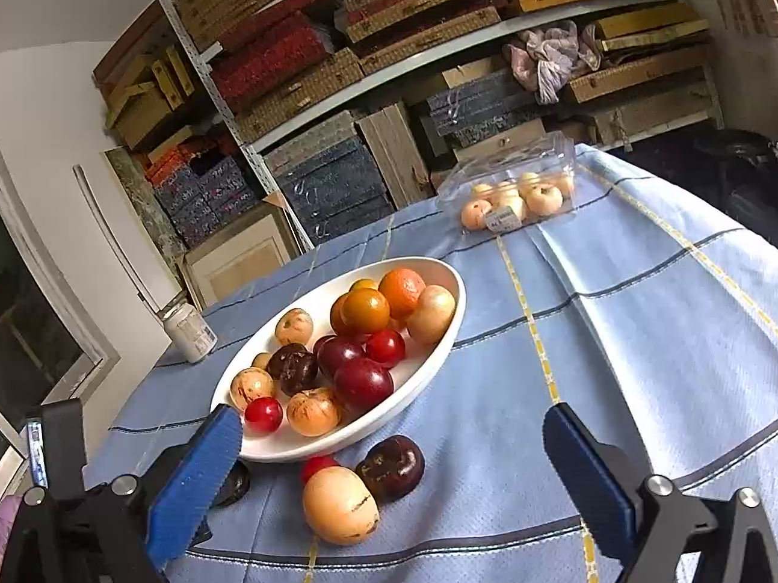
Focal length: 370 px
Input: What does the orange fruit near <365, 311> measure across, in centimetres?
Output: 4.0
Input: which one closer to camera, the orange fruit near <365, 311> or the plate?
Output: orange fruit
Input: The orange fruit near <365, 311> and the plate near <314, 303>: distance, in centimetres?
Output: 15.4
